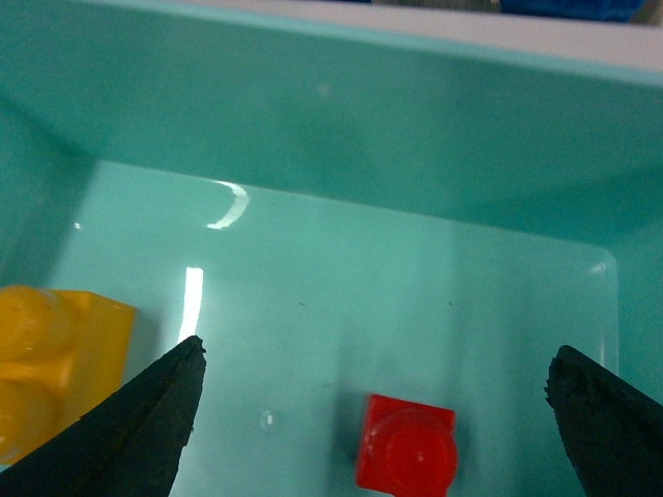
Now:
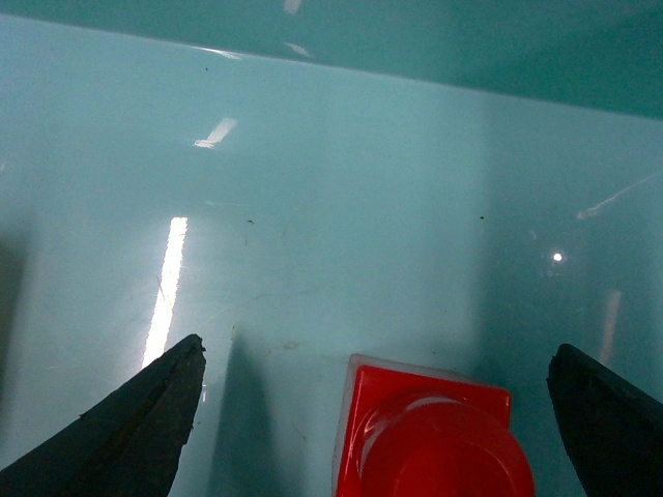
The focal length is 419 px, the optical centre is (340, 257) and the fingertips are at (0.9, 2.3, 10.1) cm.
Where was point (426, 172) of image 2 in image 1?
[414, 273]
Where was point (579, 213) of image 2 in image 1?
[517, 301]
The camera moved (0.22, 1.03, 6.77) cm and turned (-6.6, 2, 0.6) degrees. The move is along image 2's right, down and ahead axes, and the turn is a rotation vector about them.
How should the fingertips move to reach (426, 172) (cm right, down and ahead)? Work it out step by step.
Same point in image 1: (414, 273)
Lens distortion: small
With the camera's turn undone = (414, 273) rotated by (6.6, -2, -0.6) degrees = (399, 224)
Parallax in y = 224 - 172 = 52 px
Pixels from centre = 224 - 257 = -33 px
Depth = (focal length × move down - pixels from centre × move ahead) / parallax = (419 × 1.03 - (-33) × 6.77) / 52 = (431.57 - (-223.41)) / 52 = 654.98 / 52 = 12.6 cm
Right of the camera = (x - centre x) × depth / focal length = (426 - 340) × 12.6 / 419 = 2.6 cm
Down from the camera = (y - centre y) × depth / focal length = (172 - 257) × 12.6 / 419 = -2.6 cm
Offset = (right, down, depth) - fingertips = (2.6, -2.6, 12.6) - (0.9, 2.3, 10.1) = (1.7, -4.9, 2.5) cm
Between the fingers? no
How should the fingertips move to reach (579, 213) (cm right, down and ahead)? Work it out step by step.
Same point in image 1: (517, 301)
Lens distortion: small
With the camera's turn undone = (517, 301) rotated by (6.6, -2, -0.6) degrees = (499, 251)
Parallax in x = 499 - 579 = -80 px
Pixels from centre = 499 - 340 = 159 px
Depth = (focal length × move right - pixels from centre × move ahead) / parallax = (419 × 0.22 - 159 × 6.77) / (-80) = (92.18 - 1076.43) / (-80) = -984.25 / (-80) = 12.3 cm
Right of the camera = (x - centre x) × depth / focal length = (579 - 340) × 12.3 / 419 = 7.0 cm
Down from the camera = (y - centre y) × depth / focal length = (213 - 257) × 12.3 / 419 = -1.3 cm
Offset = (right, down, depth) - fingertips = (7.0, -1.3, 12.3) - (0.9, 2.3, 10.1) = (6.1, -3.6, 2.2) cm
Between the fingers? no
